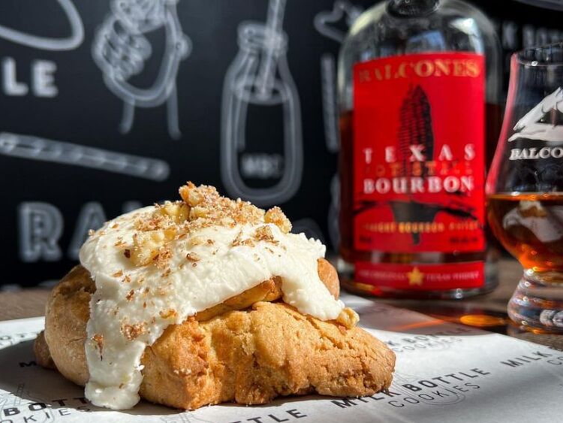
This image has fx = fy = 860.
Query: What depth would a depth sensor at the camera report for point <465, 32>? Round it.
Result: Around 16 inches.
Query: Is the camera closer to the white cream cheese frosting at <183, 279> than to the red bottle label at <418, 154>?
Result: Yes.
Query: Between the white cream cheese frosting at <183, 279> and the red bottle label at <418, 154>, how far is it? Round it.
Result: Around 7 inches.
